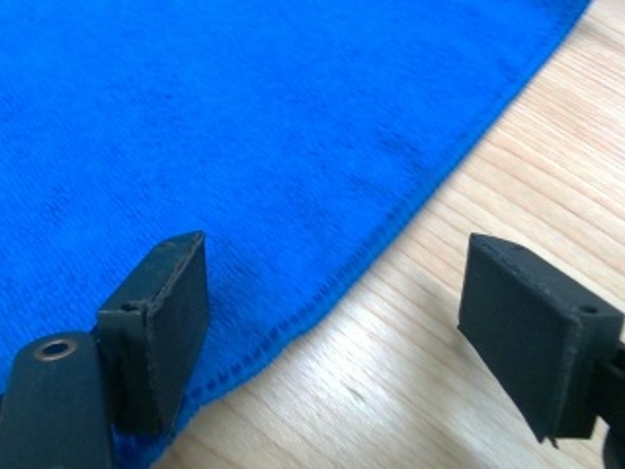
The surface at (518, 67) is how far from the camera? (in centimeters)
15.9 centimeters
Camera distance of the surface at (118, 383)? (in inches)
2.5 inches
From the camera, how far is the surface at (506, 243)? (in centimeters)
8.8 centimeters
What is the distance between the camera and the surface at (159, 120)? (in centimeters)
13.3 centimeters
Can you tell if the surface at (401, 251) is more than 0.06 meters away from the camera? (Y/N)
Y
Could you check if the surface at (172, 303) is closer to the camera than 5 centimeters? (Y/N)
N
